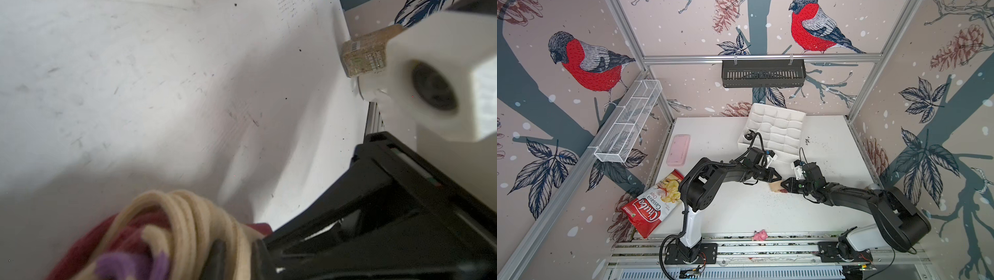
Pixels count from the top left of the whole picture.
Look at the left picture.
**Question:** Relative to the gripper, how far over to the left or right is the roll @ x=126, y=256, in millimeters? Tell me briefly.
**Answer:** The side offset from the fingertips to the roll @ x=126, y=256 works out to 34 mm left.

